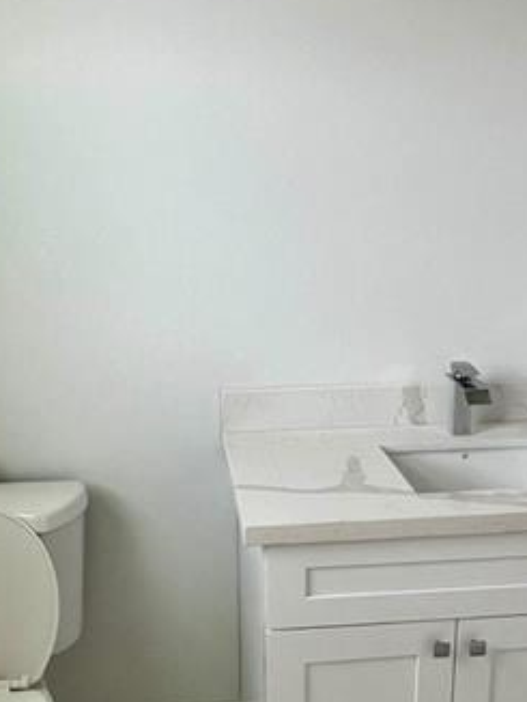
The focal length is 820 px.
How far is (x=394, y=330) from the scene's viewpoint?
79.0 inches

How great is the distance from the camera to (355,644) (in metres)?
1.54

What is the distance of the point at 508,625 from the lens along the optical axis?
62.2 inches

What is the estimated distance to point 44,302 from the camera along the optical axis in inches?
74.2

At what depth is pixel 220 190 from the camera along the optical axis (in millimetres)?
1880

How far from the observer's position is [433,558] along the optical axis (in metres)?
1.54

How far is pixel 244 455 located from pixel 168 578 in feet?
1.54

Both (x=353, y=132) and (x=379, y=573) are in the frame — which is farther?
(x=353, y=132)

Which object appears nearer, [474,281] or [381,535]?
[381,535]

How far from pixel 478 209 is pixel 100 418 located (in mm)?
1028

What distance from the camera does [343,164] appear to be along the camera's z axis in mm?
1906

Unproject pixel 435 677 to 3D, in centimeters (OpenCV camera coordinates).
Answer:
(33, 63, 158)

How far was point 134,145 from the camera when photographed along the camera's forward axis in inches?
72.4

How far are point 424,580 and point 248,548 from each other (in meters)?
0.35

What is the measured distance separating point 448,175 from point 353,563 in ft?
3.10

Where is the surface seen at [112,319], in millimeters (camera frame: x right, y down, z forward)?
(-352, -71, 1910)

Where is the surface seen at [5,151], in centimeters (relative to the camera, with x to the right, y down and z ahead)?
(-57, -44, 181)

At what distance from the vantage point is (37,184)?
183 cm

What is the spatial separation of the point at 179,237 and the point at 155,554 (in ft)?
2.58

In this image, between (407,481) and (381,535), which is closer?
(381,535)

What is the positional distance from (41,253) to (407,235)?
85 cm
